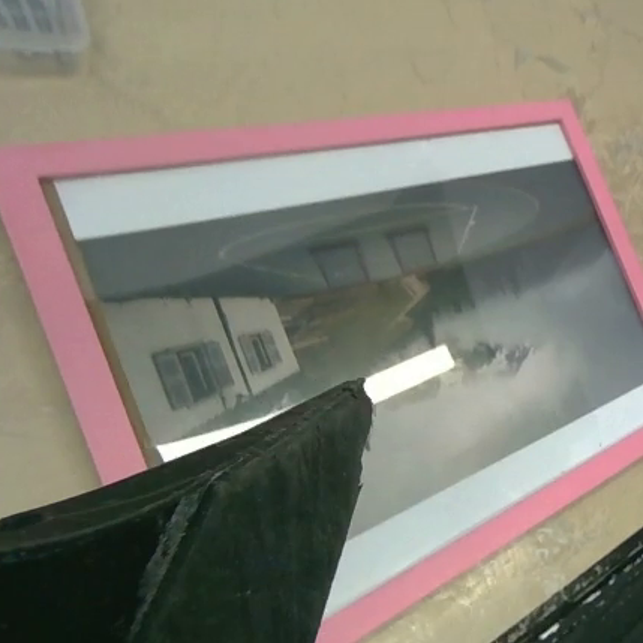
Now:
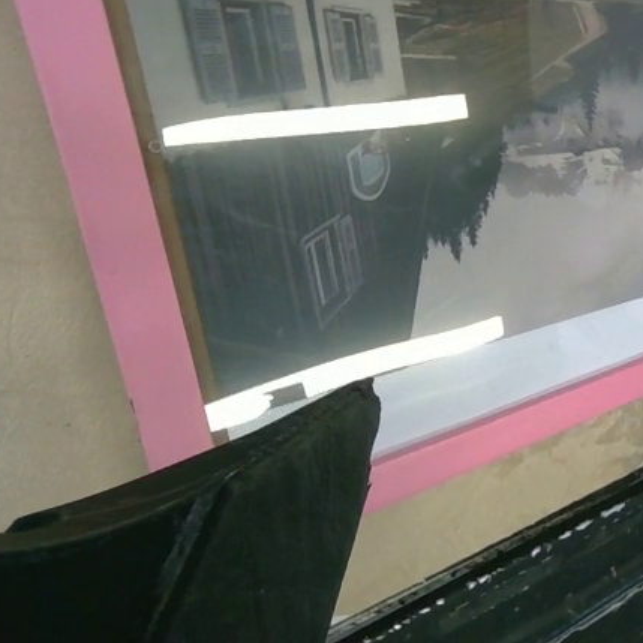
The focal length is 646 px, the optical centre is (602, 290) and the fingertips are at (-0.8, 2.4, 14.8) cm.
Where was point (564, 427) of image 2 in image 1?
[473, 565]
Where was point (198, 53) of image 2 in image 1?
[167, 384]
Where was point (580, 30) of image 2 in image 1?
[410, 295]
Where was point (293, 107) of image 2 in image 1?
[228, 397]
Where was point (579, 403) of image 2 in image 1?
[478, 547]
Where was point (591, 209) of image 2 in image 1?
[451, 403]
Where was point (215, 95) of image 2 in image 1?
[179, 404]
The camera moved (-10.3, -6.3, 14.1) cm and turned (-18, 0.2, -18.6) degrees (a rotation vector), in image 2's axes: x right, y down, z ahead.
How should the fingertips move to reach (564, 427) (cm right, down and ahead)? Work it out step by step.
Match in image 1: (473, 565)
Lens distortion: small
Without the rotation = (473, 565) rotated by (18, -0.2, 18.6) degrees = (435, 300)
Shift in x = 435 - 564 = -129 px
Pixels from centre = 435 - 602 = -167 px
Depth = (focal length * move right - pixels from centre * move ahead) / shift = (646 * (-10.3) - (-167) * 14.1) / (-129) = (-6653.8 - (-2354.7)) / (-129) = -4299.1 / (-129) = 33.3 cm
Right of the camera = (x - centre x) * depth / focal length = (564 - 602) * 33.3 / 646 = -2.0 cm
Down from the camera = (y - centre y) * depth / focal length = (427 - 290) * 33.3 / 646 = 7.1 cm
Offset = (right, down, depth) - fingertips = (-2.0, 7.1, 33.3) - (-0.8, 2.4, 14.8) = (-1.2, 4.7, 18.5) cm
Between the fingers? no
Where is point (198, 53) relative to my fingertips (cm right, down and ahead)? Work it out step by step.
Match in image 1: (167, 384)
Lens distortion: small, but the point shifts too little to triangulate reliably
Depth ~ 21.2 cm
Right of the camera ~ -13.4 cm
Down from the camera ~ -7.9 cm
Offset = (right, down, depth) - fingertips = (-13.4, -7.9, 21.2) - (-0.8, 2.4, 14.8) = (-12.6, -10.3, 6.4) cm
Between the fingers? no
